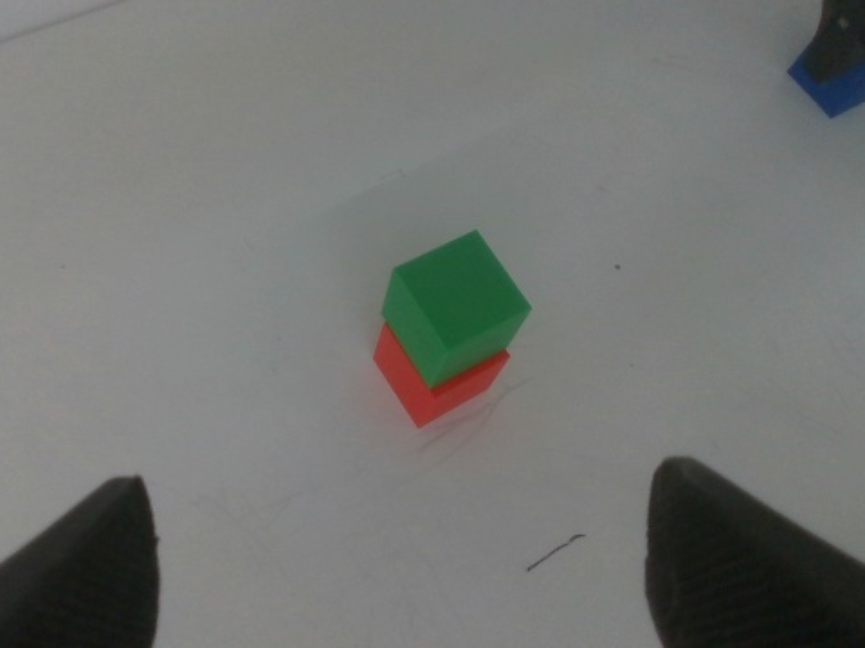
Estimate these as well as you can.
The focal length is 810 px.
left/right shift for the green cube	right 1.2 inches
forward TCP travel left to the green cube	10.1 inches
